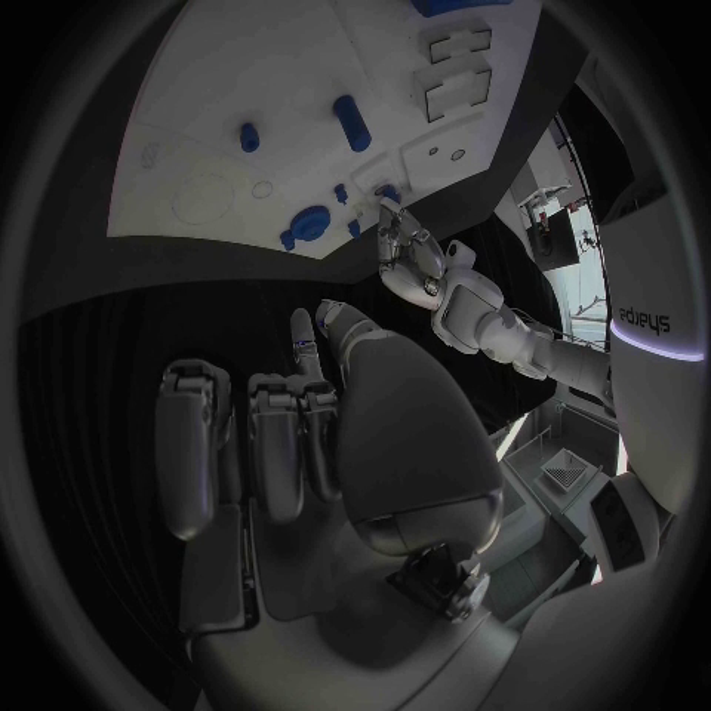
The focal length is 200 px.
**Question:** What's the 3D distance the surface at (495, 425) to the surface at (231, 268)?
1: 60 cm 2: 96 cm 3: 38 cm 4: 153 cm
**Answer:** 4

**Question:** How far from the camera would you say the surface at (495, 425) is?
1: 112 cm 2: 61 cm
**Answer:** 1

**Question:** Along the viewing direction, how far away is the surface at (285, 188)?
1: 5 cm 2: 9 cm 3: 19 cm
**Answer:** 3

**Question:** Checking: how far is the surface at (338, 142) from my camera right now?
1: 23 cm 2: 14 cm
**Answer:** 2

